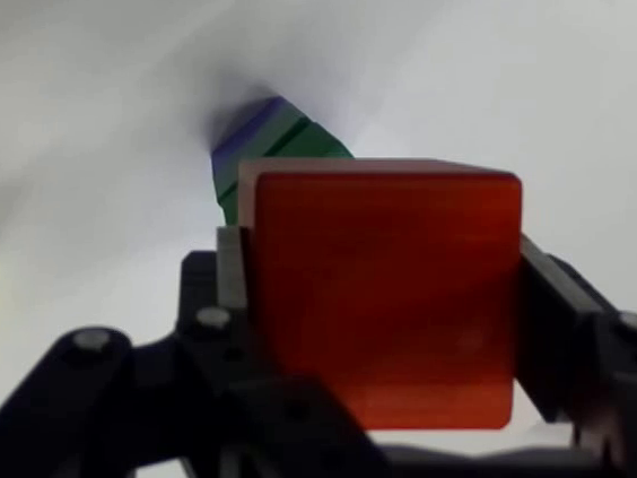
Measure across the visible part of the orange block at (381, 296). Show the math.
Actual span: about 5.0 cm
Opposite edges: (381, 163), (381, 429)
Span in pixels = 429 - 163 = 266 px
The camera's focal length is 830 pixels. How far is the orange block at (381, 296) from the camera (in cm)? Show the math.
Distance = focal length * actual span / span in pixels = 830 * 5.0 / 266 = 15.6 cm
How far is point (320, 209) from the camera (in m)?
0.152
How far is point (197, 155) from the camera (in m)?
0.416
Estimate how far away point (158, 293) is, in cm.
43.2
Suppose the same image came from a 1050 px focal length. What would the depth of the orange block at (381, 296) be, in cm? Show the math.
Distance = focal length * actual span / span in pixels = 1050 * 5.0 / 266 = 19.7 cm
